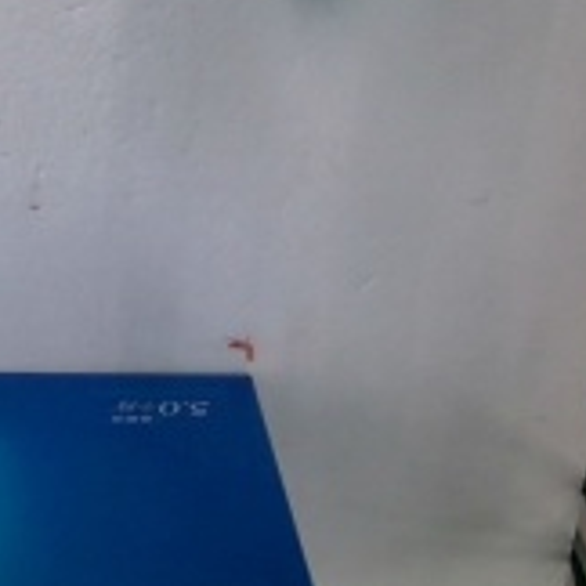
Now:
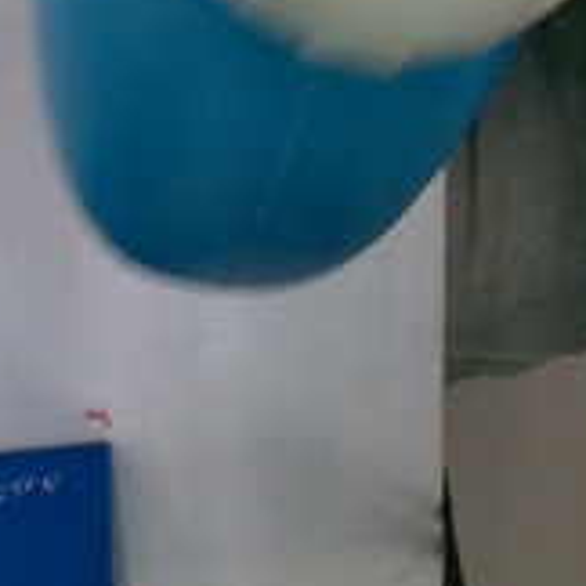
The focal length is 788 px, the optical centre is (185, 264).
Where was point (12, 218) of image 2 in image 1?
[186, 118]
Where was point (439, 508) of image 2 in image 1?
[580, 489]
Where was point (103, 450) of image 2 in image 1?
[246, 383]
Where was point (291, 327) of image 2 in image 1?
[462, 273]
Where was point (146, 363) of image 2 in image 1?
[302, 295]
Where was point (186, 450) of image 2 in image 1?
[328, 394]
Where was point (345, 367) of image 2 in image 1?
[510, 324]
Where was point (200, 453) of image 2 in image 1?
[343, 400]
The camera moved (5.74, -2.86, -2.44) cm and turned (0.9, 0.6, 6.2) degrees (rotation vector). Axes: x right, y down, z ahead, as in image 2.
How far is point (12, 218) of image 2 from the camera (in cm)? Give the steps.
Same point in image 1: (186, 118)
Lens distortion: small
Without the rotation = (186, 118) rotated by (-0.9, -0.6, -6.2) degrees = (163, 132)
Disparity in x = 163 - 12 = 151 px
Pixels from centre = 163 - 185 = -22 px
Depth = (focal length * move right - pixels from centre * move ahead) / disparity = (788 * 5.74 - (-22) * (-2.44)) / 151 = (4523.12 - 53.68) / 151 = 4469.44 / 151 = 29.6 cm
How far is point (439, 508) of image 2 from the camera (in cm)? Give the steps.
Same point in image 1: (580, 489)
Lens distortion: small
Without the rotation = (580, 489) rotated by (-0.9, -0.6, -6.2) degrees = (594, 458)
Disparity in x = 594 - 439 = 155 px
Pixels from centre = 594 - 185 = 409 px
Depth = (focal length * move right - pixels from centre * move ahead) / disparity = (788 * 5.74 - 409 * (-2.44)) / 155 = (4523.12 - (-997.96)) / 155 = 5521.08 / 155 = 35.6 cm
